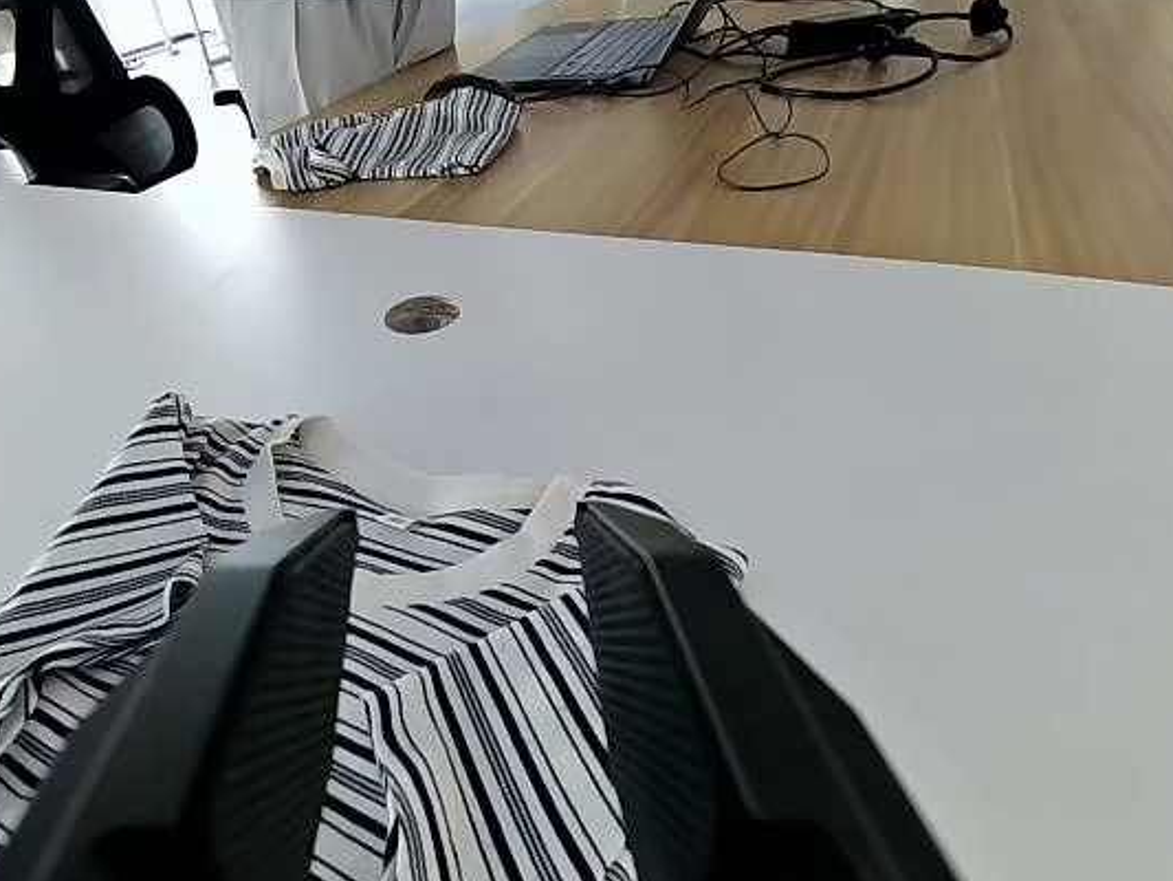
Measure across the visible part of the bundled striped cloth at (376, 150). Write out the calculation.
Real size ≈ 24.0 cm
Endpoints: (268, 176), (517, 118)
Apparent size = √((517 - 268)² + (176 - 118)²) = 256 px
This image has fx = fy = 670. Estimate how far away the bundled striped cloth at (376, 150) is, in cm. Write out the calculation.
Depth = focal length × real size / apparent size = 670 × 24.0 / 256 = 62.8 cm
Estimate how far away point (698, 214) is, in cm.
47.2
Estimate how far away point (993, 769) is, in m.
0.178
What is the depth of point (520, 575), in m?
0.242
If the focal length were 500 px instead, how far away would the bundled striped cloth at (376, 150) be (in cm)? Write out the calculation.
Depth = focal length × real size / apparent size = 500 × 24.0 / 256 = 46.9 cm
